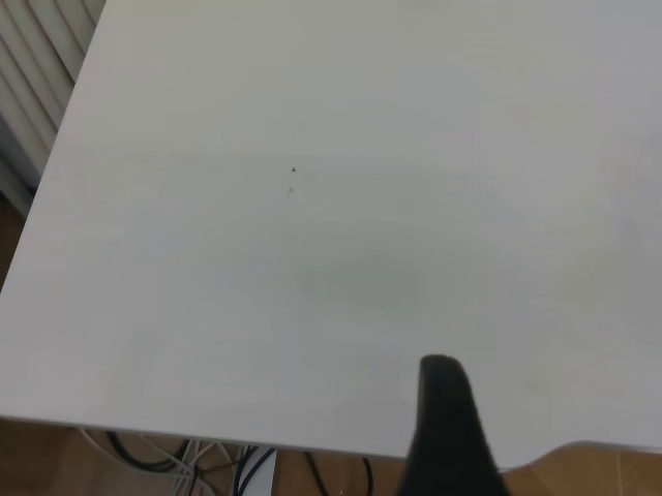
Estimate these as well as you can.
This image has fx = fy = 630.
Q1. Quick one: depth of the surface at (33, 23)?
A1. 870 millimetres

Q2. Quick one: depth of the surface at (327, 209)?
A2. 538 millimetres

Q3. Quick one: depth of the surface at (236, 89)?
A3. 600 millimetres

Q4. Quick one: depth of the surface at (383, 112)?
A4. 585 millimetres

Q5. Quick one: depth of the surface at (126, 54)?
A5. 621 millimetres

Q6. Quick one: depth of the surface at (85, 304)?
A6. 501 millimetres

